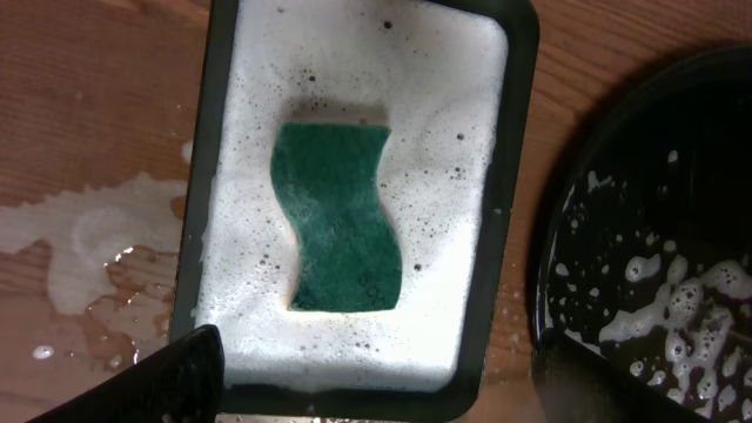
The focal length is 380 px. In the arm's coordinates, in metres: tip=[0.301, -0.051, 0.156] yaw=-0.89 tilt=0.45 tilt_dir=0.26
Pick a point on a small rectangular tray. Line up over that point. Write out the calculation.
Small rectangular tray: pixel (499, 235)
Going straight down, the gripper lands at: (333, 257)
Error right in the picture: about 0.113 m
Error up in the picture: about 0.010 m
Picture right, in the arm's axes = (cos(yaw), sin(yaw)) = (cos(-0.89), sin(-0.89)) = (0.629, -0.777)
Picture up, in the arm's axes = (-sin(yaw), cos(yaw)) = (0.777, 0.629)
Move = error right * picture right + error up * picture up = 0.113 * (0.629, -0.777) + 0.010 * (0.777, 0.629) = (0.079, -0.082) m
New position = tip + move = (0.301, -0.051) + (0.079, -0.082) = (0.380, -0.133) m
Length of the move = sqrt(0.079^2 + (-0.082)^2) = 0.114 m
Lined up before moving (within 0.02 m)? 0.114 >= 0.02, so no
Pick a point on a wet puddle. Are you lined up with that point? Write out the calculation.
Wet puddle: pixel (95, 246)
Going straight down, the gripper lands at: (333, 257)
Error right in the picture: about -0.144 m
Error up in the picture: about 0.005 m
Picture right, in the arm's axes = (cos(yaw), sin(yaw)) = (cos(-0.89), sin(-0.89)) = (0.629, -0.777)
Picture up, in the arm's axes = (-sin(yaw), cos(yaw)) = (0.777, 0.629)
Move = error right * picture right + error up * picture up = -0.144 * (0.629, -0.777) + 0.005 * (0.777, 0.629) = (-0.087, 0.115) m
New position = tip + move = (0.301, -0.051) + (-0.087, 0.115) = (0.214, 0.064) m
Length of the move = sqrt((-0.087)^2 + 0.115^2) = 0.144 m
Lined up (within 0.02 m)? 0.144 >= 0.02, so no
